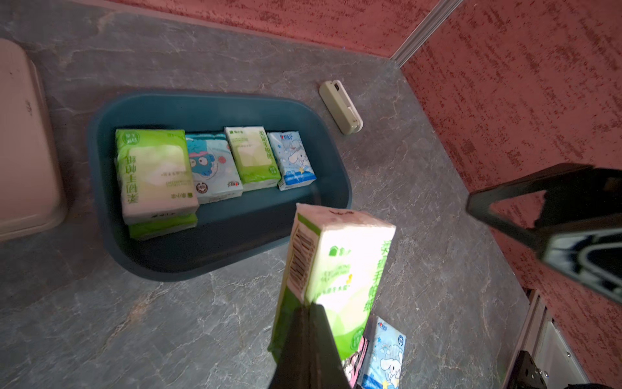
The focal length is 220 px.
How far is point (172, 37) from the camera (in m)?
0.313
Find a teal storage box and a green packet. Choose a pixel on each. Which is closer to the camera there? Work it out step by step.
Teal storage box: at (243, 226), depth: about 26.0 cm
Green packet: at (340, 241), depth: about 9.2 cm
Comparison: 9.2 < 26.0
Closer to the camera: green packet
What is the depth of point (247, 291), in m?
0.241
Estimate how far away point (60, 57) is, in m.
0.234
